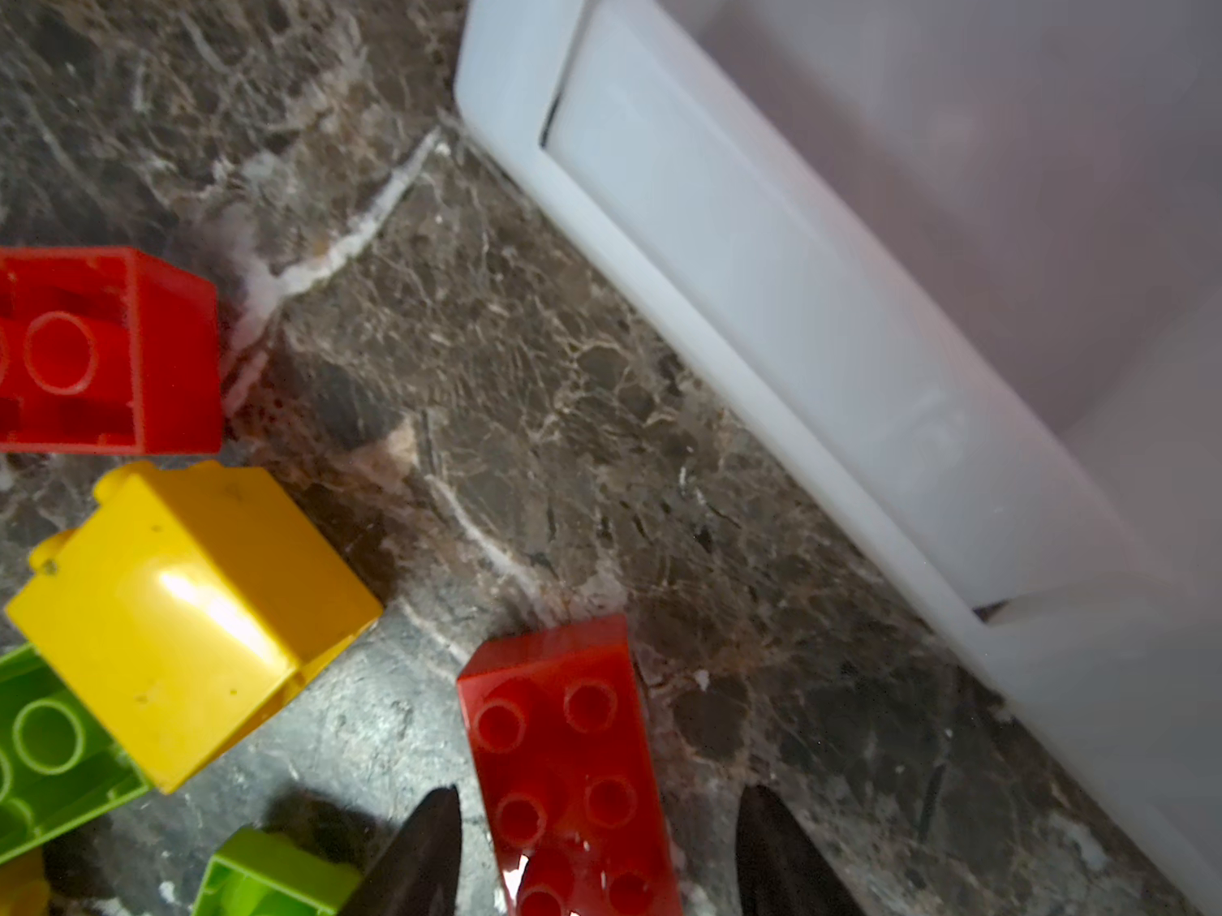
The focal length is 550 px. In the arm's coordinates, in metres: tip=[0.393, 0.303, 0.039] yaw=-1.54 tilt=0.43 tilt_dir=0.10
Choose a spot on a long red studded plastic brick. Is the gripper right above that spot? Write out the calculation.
Long red studded plastic brick: pixel (572, 810)
Spot straight below the gripper: (597, 809)
Error right in the image ~ -0.005 m
Error up in the image ~ -0.002 m
Image right, in the arm's axes = (cos(yaw), sin(yaw)) = (cos(-1.54), sin(-1.54)) = (0.031, -1.000)
Image up, in the arm's axes = (-sin(yaw), cos(yaw)) = (1.000, 0.031)
Move = error right * image right + error up * image up = -0.005 * (0.031, -1.000) + (-0.002) * (1.000, 0.031) = (-0.002, 0.005) m
Target = tip + move = (0.393, 0.303) + (-0.002, 0.005) = (0.391, 0.308) m
Length of the move = sqrt((-0.002)**2 + 0.005**2) = 0.005 m
Lined up (within 0.02 m)? 0.005 < 0.02, so yes
